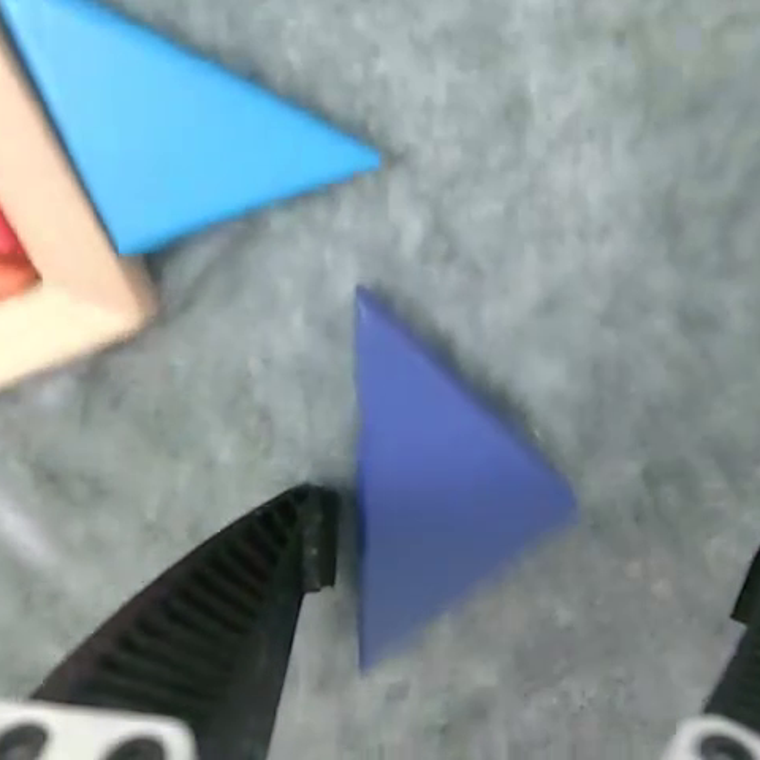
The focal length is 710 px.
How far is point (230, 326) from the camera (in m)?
0.105
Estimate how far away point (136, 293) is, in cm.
9.3
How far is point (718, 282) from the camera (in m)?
0.109
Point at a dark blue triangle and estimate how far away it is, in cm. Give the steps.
Pixel: (428, 474)
Edge pixels: (357, 478), (564, 478)
Apparent span = 564 - 357 = 207 px
True span ≈ 3.3 cm
Depth = focal length · true span / apparent span = 710 · 3.3 / 207 = 11.3 cm
